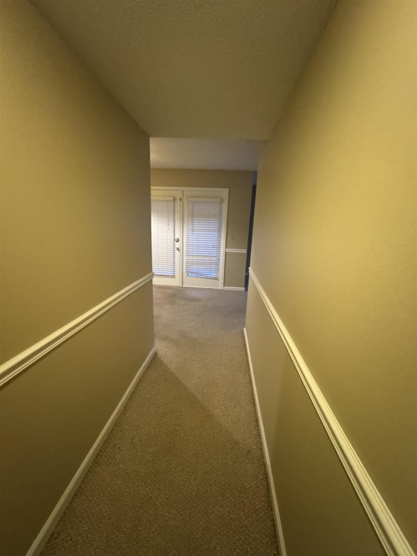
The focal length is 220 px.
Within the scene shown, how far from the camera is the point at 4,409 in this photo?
0.78 meters

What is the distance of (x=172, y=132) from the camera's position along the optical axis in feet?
6.15

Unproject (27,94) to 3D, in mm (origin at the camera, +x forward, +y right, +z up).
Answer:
(790, -659, 667)

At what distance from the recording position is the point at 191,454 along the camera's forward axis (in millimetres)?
1417

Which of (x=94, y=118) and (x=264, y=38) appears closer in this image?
(x=264, y=38)

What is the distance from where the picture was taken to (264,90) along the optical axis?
49.1 inches

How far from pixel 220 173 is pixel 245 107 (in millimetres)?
2768

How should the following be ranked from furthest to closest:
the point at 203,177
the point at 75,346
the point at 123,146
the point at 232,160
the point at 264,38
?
the point at 203,177
the point at 232,160
the point at 123,146
the point at 75,346
the point at 264,38

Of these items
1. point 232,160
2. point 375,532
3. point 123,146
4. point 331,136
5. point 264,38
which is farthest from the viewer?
point 232,160

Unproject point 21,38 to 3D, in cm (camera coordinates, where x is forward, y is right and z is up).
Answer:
(75, -65, 83)

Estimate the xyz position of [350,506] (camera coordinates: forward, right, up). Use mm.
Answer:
(554, 361, -582)

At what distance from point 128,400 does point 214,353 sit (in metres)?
1.03

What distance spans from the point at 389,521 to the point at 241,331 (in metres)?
2.61

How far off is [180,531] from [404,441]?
125cm

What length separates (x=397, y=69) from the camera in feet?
1.58

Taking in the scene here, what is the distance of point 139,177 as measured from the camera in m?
1.80

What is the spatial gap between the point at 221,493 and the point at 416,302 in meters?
1.45

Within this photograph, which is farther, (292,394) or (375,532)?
(292,394)

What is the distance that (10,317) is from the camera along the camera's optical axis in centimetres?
79

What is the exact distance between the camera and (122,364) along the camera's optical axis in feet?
5.54

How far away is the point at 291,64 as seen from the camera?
3.42 ft

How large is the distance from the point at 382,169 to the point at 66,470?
1.81m

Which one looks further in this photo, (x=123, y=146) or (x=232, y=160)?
(x=232, y=160)
